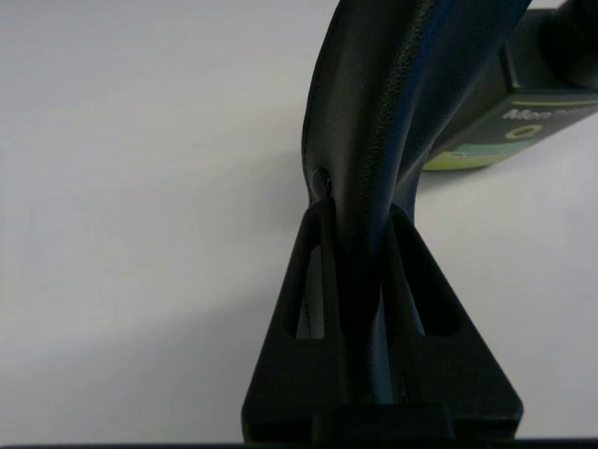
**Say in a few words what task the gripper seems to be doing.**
Holding a dark, strap-like item

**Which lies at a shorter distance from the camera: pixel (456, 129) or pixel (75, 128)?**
Pixel (456, 129).

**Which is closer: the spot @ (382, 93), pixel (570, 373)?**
The spot @ (382, 93).

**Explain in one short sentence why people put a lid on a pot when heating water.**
A lid traps heat and steam, so the water boils faster.

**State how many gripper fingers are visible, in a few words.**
Two fingers

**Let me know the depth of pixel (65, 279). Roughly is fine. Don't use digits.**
Two hundred eight millimetres.

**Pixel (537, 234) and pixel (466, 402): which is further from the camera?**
Pixel (537, 234).

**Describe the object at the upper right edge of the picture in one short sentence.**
It is a dark container with a green and yellow label.

